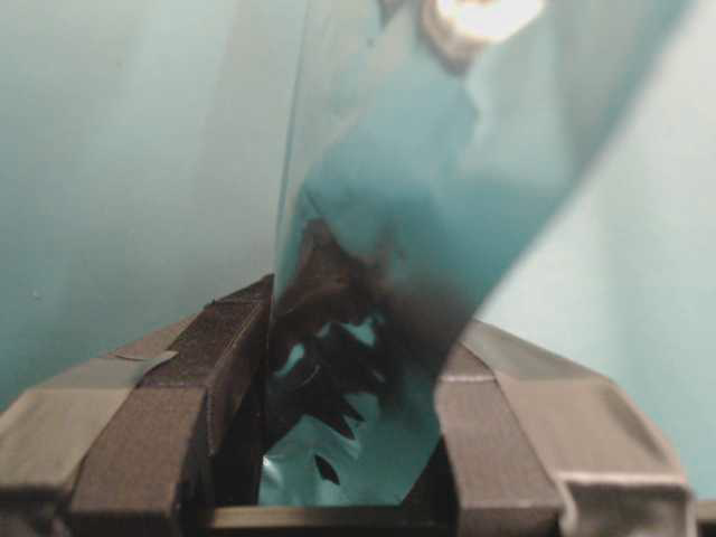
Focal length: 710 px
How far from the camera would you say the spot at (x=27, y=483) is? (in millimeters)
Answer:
73 mm.
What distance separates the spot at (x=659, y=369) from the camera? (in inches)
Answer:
6.6 in.
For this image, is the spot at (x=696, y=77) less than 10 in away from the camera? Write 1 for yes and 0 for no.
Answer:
1
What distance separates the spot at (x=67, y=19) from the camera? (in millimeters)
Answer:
208 mm.
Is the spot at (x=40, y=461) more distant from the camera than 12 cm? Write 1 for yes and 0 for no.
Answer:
0
